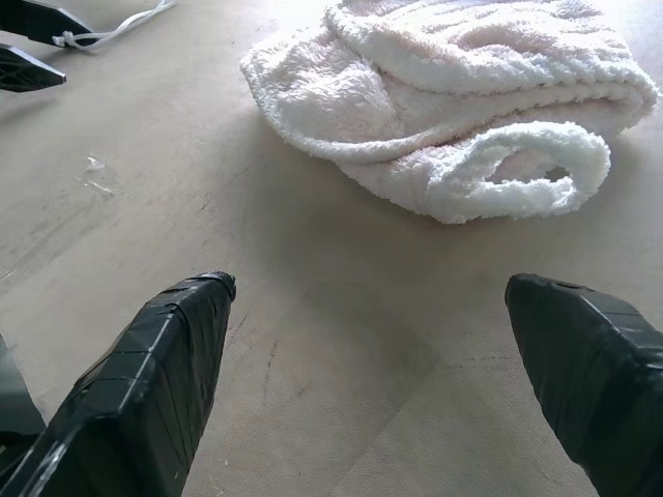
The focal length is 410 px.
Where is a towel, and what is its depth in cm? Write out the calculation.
Pixel: (448, 104)
Opposite edges: (261, 111), (650, 111)
Apparent size = 650 − 261 = 389 px
Actual size ≈ 14.2 cm
Distance from the camera = focal length × actual size ÷ apparent size = 410 × 14.2 ÷ 389 = 15.0 cm
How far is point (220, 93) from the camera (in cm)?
22.6
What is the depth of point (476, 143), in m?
0.108
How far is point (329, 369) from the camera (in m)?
0.115
